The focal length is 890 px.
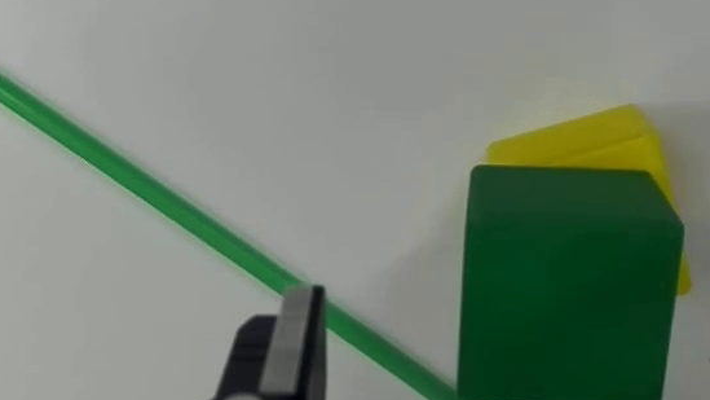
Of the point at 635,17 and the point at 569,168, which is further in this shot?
the point at 635,17

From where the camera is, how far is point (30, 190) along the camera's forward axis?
32.9 centimetres

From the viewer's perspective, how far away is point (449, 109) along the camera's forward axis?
295mm

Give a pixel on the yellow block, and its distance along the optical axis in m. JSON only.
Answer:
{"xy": [577, 139], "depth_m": 0.264}

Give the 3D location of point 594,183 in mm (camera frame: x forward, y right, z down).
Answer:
(229, 63, -4)

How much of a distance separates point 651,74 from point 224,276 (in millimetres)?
164

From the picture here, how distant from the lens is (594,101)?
286 mm

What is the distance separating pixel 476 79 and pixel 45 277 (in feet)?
0.582

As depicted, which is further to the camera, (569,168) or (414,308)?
(414,308)

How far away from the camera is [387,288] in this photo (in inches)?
12.48

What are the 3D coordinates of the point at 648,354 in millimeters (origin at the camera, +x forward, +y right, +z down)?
(205, 69, 36)

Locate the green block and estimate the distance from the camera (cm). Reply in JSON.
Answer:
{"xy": [567, 293], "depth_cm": 20.5}

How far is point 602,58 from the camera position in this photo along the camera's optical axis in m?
0.282

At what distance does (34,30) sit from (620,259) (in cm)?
21.5

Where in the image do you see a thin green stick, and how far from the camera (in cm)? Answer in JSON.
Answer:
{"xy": [89, 152], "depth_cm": 31.6}

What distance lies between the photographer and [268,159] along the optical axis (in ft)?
1.018

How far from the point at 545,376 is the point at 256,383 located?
4.22 inches

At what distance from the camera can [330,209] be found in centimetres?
31.2

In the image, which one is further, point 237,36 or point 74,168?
point 74,168

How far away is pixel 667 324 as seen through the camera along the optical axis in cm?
20.2
